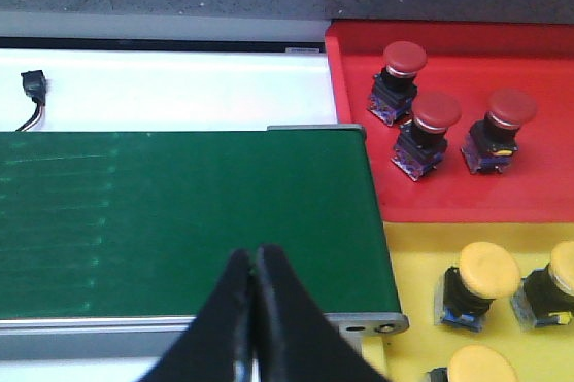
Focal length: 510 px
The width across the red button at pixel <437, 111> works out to 4 centimeters.
